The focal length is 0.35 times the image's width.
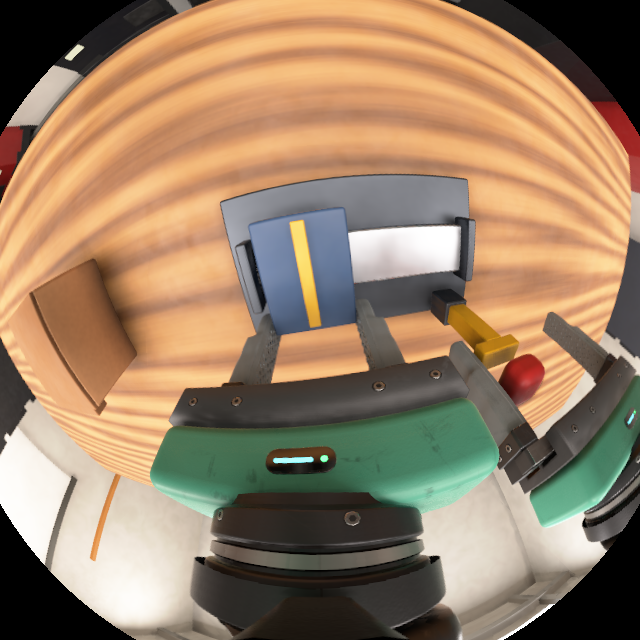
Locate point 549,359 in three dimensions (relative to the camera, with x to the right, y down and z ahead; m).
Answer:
(0.480, 0.083, 0.282)

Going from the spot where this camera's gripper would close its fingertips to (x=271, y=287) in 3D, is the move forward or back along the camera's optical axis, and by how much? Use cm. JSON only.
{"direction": "back", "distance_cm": 3.3}

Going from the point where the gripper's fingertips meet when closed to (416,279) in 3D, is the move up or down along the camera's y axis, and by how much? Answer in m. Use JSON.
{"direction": "up", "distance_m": 0.032}

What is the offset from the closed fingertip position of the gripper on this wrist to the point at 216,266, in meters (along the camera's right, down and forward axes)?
(-0.084, -0.043, 0.005)

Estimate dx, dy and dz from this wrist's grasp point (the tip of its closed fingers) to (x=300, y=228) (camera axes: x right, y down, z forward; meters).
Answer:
(-0.008, -0.048, -0.051)

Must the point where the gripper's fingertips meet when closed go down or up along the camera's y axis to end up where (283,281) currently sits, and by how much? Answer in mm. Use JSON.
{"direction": "up", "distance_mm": 21}

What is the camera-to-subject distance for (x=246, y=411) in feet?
0.23

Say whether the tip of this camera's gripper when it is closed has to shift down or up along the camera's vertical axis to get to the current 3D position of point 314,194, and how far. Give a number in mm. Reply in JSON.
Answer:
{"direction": "up", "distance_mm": 85}

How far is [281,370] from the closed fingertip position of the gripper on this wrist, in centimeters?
9.1

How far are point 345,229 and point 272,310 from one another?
0.219 feet

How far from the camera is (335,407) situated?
65 mm

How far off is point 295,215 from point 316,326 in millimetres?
71

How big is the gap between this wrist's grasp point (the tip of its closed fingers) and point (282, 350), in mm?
68

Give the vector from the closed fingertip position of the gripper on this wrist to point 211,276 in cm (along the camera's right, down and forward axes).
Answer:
(-9.1, -3.6, 0.9)

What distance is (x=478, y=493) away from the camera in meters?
2.58

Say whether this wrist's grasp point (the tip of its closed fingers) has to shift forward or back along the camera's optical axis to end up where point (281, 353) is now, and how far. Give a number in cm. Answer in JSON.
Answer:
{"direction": "forward", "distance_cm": 5.2}

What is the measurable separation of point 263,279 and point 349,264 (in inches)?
2.05

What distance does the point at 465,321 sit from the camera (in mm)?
137

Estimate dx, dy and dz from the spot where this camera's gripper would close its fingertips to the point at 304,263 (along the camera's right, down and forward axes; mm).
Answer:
(-6, -31, -41)

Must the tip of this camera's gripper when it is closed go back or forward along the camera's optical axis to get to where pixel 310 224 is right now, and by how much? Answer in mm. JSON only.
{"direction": "back", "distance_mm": 50}
